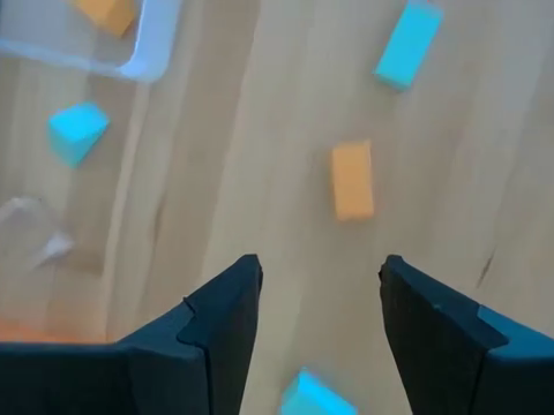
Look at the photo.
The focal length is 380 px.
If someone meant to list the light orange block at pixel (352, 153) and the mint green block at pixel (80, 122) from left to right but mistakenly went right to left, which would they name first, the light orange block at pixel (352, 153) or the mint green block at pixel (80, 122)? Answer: The light orange block.
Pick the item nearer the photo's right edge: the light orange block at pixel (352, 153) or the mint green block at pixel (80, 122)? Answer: The light orange block.
